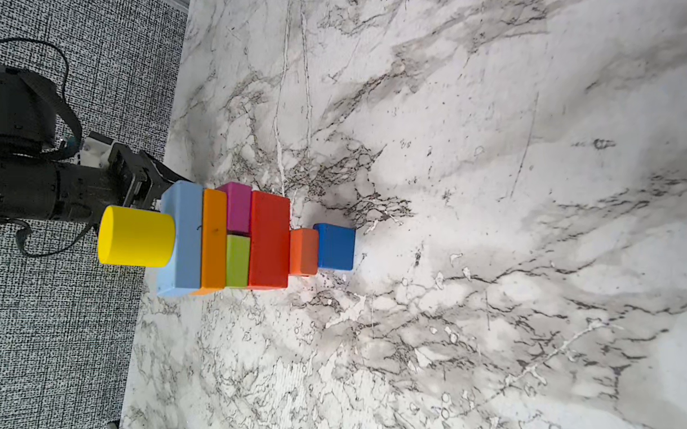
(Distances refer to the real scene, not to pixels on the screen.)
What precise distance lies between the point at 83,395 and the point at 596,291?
79.3cm

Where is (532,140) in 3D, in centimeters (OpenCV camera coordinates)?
(10.1, -3.6, 19.6)

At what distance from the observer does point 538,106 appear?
197 millimetres

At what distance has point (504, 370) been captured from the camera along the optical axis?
186 mm

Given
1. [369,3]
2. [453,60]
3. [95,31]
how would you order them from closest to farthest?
1. [453,60]
2. [369,3]
3. [95,31]

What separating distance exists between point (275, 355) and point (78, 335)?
0.50m

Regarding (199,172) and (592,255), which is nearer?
(592,255)

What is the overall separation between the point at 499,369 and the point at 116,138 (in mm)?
713

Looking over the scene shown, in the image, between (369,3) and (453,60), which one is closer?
(453,60)

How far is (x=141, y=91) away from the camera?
0.71m

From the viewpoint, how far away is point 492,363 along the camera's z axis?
191 millimetres

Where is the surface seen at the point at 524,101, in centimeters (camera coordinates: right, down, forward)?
(10.0, -5.7, 20.3)

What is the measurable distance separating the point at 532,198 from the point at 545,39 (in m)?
0.08

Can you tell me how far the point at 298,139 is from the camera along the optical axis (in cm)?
36.6

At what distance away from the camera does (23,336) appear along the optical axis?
2.019 ft

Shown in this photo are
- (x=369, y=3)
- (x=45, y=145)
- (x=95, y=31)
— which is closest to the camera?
(x=369, y=3)

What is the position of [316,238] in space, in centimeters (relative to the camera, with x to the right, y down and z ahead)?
(-1.8, 1.6, 26.6)

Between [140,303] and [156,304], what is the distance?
8.0cm

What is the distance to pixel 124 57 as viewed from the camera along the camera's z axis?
2.278 feet

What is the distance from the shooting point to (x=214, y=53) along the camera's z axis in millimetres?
562

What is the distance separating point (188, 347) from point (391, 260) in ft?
1.12

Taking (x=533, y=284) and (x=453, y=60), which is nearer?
(x=533, y=284)

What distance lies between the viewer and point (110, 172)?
0.44 meters
